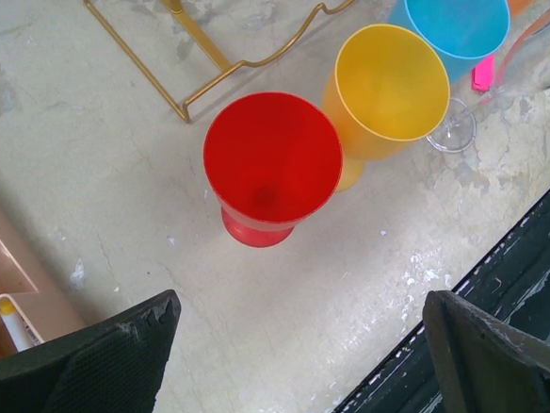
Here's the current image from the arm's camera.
Hey, is the hand aimed at the red cup near (270, 146) to within about 1.3 inches? -> No
How much left-right adjustment before the fingers are lined up with the blue cup near (461, 25), in inches? -> 4.7 inches to the right, more or less.
